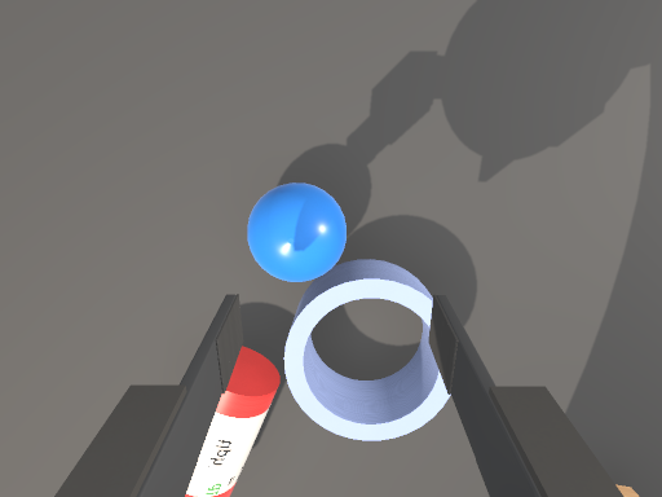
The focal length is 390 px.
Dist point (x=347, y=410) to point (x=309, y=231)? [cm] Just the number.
11.4
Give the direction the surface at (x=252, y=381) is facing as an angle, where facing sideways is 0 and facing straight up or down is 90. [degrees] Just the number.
0
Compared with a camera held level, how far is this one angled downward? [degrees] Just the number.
79
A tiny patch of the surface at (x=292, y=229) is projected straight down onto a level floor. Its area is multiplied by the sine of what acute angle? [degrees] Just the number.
79
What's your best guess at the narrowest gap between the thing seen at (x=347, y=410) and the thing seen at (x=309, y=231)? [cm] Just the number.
0.5
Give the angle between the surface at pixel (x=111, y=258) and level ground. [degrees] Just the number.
0
